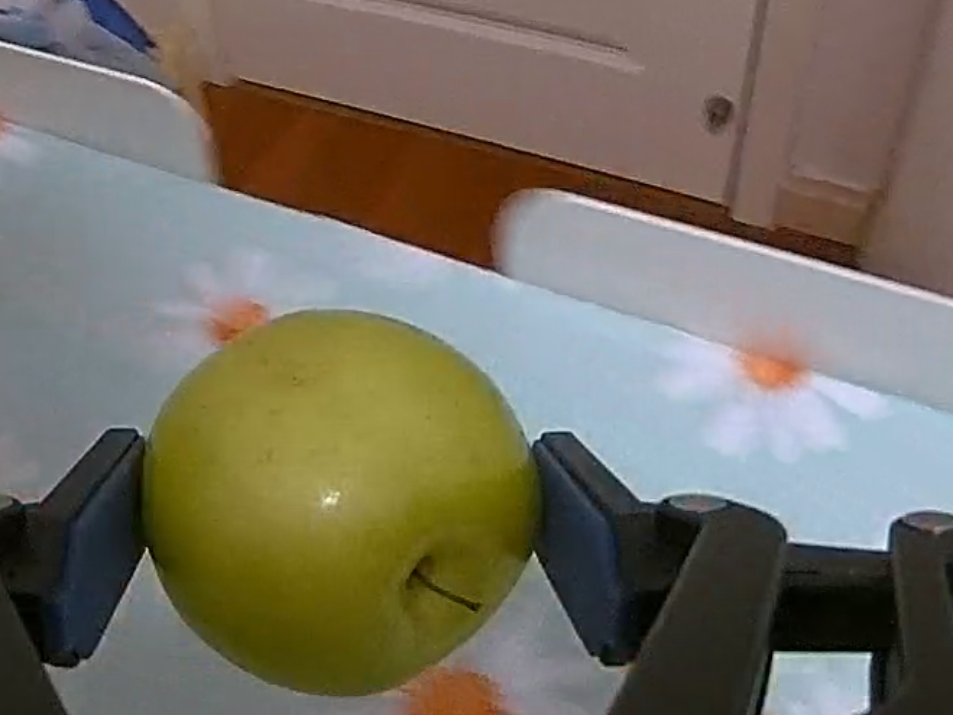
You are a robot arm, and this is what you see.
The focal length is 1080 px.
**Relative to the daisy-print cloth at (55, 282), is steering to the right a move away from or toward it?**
away from

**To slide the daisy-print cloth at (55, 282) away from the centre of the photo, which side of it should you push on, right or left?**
right

